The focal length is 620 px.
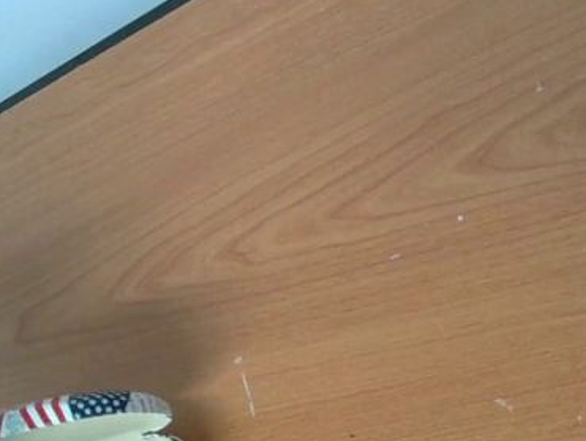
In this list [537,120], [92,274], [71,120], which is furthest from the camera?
[71,120]

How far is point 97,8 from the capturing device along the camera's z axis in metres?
0.492

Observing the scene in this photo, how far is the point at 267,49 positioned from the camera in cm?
38.7

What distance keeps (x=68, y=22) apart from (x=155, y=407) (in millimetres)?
333

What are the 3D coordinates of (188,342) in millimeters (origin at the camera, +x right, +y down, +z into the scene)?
(-59, 69, 351)

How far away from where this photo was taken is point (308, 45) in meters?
0.370

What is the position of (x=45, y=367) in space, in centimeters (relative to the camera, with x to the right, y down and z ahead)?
(-16.5, 9.8, 41.4)

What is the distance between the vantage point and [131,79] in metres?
0.456

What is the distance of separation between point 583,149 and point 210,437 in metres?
0.231

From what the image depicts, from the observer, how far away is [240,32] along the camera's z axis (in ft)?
1.334

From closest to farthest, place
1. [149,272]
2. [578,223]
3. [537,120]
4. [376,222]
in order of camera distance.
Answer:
[578,223] → [537,120] → [376,222] → [149,272]

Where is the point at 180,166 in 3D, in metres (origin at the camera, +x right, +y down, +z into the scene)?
(-0.070, -0.033, 0.399)

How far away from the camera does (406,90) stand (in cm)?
32.1

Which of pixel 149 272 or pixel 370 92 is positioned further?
pixel 149 272

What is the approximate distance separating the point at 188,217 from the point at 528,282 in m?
0.208

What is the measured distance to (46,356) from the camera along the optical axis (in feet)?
1.366

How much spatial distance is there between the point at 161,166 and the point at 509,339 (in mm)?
250

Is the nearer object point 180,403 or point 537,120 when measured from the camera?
point 537,120

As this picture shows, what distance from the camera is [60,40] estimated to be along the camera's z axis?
52.1 cm

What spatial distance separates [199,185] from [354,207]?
0.369 feet

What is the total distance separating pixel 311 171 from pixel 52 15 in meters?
0.279

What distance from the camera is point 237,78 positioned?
1.297 ft

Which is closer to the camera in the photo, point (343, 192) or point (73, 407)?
point (73, 407)
